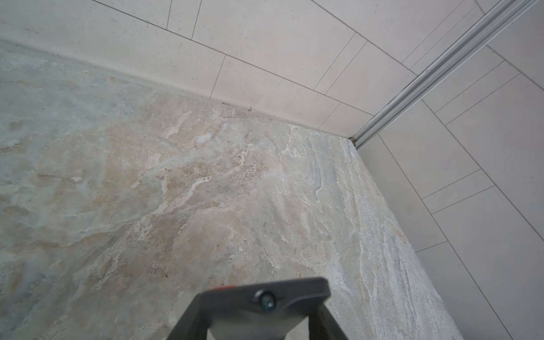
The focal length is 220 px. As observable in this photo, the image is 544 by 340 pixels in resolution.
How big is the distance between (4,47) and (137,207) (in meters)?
0.25

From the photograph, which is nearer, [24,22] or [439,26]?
[24,22]

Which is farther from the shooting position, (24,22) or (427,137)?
(427,137)

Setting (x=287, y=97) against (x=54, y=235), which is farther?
(x=287, y=97)

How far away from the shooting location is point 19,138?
0.663 ft

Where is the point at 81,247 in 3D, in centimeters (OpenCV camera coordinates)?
(-17.6, 6.6, 18.3)

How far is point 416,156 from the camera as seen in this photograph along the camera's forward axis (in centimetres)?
58.7

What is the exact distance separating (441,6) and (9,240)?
27.07 inches

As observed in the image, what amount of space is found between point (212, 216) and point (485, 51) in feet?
2.10

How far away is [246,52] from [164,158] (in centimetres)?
23.3

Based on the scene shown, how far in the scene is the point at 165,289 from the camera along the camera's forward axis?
20.2 cm

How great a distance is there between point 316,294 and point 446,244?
23.35 inches

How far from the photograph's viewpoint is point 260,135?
0.43 meters

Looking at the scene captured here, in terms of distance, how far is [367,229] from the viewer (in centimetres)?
45.0

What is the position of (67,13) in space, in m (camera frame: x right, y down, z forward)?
(-0.267, -0.191, 0.272)

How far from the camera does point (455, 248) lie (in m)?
0.51

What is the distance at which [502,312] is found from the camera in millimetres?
443

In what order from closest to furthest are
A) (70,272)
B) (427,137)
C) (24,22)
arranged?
(70,272) → (24,22) → (427,137)

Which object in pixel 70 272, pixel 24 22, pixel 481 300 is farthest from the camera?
pixel 481 300

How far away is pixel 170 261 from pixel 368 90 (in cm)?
55.6

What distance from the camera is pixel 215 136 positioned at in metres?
0.36

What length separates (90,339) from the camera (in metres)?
0.15

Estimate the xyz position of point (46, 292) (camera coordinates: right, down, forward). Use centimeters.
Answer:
(-18.1, 9.1, 15.5)
